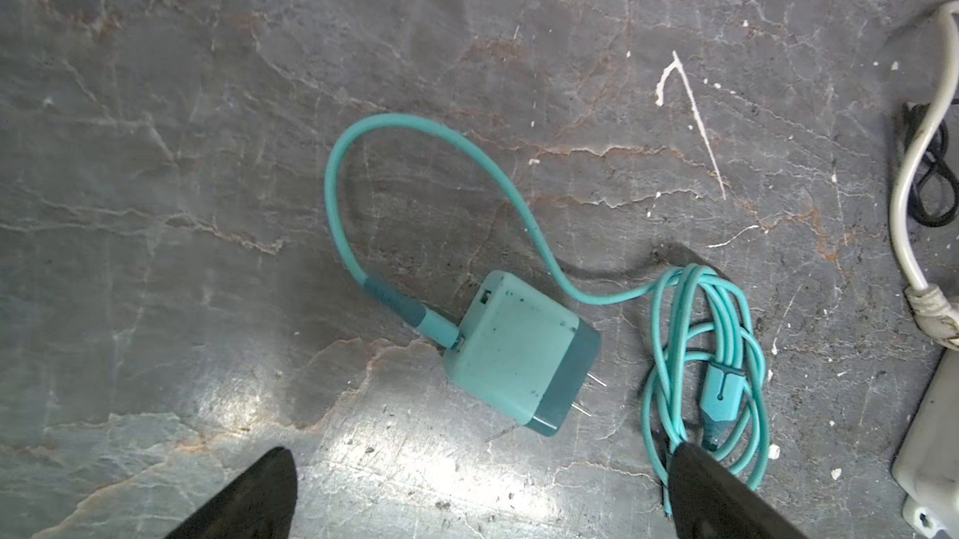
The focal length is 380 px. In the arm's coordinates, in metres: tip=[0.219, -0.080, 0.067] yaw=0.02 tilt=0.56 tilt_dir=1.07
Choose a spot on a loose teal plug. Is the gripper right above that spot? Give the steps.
Loose teal plug: pixel (520, 353)
Going straight down, the gripper lands at: (439, 393)
Offset right in the image ≈ 0.023 m
Offset up in the image ≈ 0.019 m
Image right, in the arm's axes = (cos(yaw), sin(yaw)) = (cos(0.02), sin(0.02)) = (1.000, 0.020)
Image up, in the arm's axes = (-sin(yaw), cos(yaw)) = (-0.020, 1.000)
Move = offset right · image right + offset up · image up = 0.023 · (1.000, 0.020) + 0.019 · (-0.020, 1.000) = (0.023, 0.019) m
Target = tip + move = (0.219, -0.080) + (0.023, 0.019) = (0.242, -0.061) m
Distance to move = √(0.023² + 0.019²) = 0.030 m
Lined up (within 0.02 m)? 0.030 ≥ 0.02, so no
